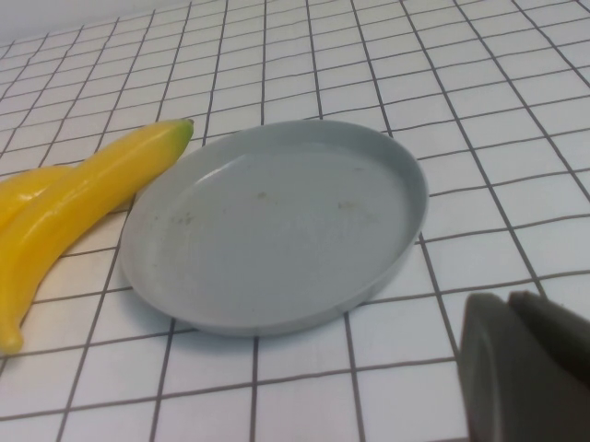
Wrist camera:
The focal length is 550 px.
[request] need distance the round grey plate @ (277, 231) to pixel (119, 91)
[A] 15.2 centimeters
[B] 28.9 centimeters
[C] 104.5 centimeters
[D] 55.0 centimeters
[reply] B
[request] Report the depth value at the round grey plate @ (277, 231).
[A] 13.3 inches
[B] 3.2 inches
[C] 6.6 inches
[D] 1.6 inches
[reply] A
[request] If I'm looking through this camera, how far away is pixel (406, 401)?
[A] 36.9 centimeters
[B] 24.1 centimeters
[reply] B
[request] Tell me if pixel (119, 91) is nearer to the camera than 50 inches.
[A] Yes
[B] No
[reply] A
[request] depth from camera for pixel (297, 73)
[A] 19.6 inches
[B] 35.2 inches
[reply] A
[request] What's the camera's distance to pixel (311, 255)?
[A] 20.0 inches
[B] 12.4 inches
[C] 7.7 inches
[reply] B
